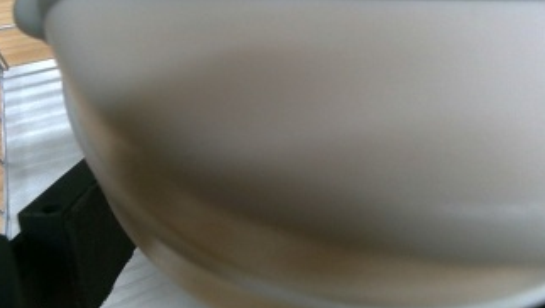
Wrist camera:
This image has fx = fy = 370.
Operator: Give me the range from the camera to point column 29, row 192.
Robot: It's roughly 145 mm from the lens.
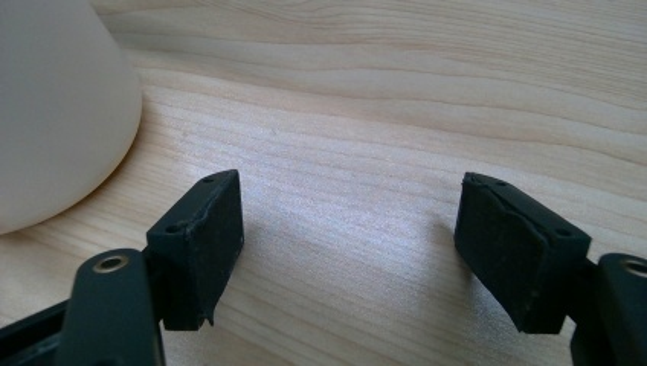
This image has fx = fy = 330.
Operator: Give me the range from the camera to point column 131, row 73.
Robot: It's roughly 121 mm from the lens.
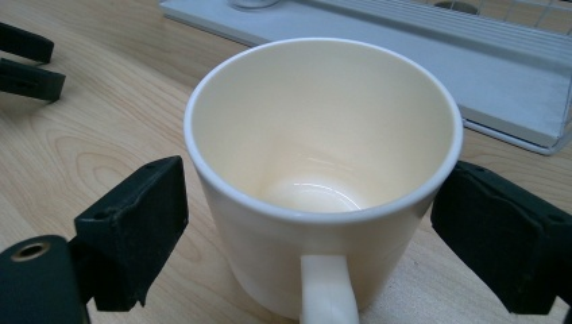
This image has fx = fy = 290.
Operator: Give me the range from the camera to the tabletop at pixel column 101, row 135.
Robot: It's roughly 218 mm from the lens.
